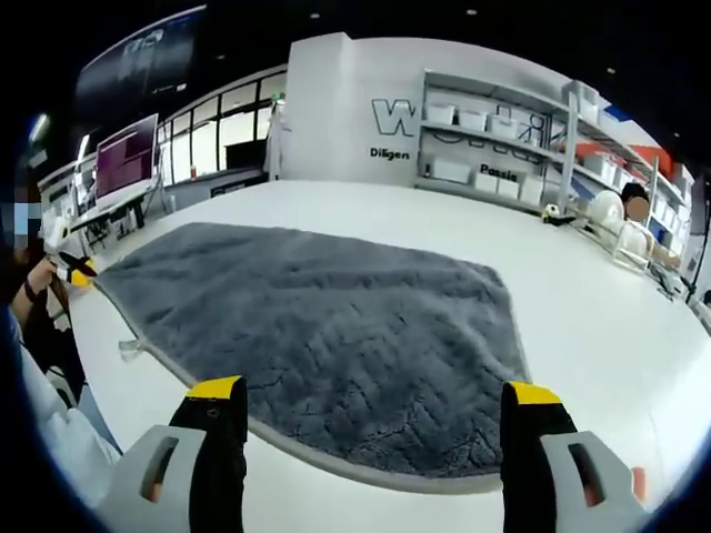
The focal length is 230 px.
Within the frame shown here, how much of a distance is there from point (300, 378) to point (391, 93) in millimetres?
2912

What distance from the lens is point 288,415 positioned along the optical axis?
0.129 m

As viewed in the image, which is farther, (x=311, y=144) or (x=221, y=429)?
(x=311, y=144)

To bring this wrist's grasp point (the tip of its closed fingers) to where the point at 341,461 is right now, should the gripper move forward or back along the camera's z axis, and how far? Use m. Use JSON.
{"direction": "back", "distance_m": 0.021}

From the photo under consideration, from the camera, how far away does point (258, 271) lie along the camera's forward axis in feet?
0.937

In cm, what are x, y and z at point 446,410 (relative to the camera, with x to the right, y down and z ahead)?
(5.3, 9.2, 13.8)

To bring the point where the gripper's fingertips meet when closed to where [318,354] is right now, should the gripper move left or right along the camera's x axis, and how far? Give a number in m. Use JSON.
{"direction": "left", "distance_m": 0.052}

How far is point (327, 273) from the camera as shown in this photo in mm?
290

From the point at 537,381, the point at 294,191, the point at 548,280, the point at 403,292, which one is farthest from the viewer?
the point at 294,191

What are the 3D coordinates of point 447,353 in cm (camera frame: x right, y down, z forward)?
(6.6, 6.5, 18.5)

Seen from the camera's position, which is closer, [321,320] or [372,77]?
[321,320]

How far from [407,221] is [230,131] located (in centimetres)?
443.4

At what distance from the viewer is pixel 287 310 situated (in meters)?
0.222

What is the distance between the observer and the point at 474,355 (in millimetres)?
182

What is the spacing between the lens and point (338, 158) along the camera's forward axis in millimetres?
2515

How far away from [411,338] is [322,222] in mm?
364

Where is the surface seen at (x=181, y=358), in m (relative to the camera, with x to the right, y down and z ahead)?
(-0.169, 0.073, 0.152)

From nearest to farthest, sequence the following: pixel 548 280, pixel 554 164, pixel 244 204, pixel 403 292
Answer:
pixel 403 292 → pixel 548 280 → pixel 244 204 → pixel 554 164

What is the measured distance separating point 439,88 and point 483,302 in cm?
275.7

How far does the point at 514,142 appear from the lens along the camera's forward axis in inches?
62.85

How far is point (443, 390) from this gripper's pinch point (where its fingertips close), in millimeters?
57

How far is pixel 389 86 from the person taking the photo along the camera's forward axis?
6.643ft

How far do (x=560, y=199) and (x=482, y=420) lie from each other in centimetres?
241.5

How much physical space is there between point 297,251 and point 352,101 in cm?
274.9

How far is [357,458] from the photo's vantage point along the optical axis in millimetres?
108

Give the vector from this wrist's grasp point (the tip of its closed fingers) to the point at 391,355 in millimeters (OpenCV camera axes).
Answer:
(6, 8, 55)
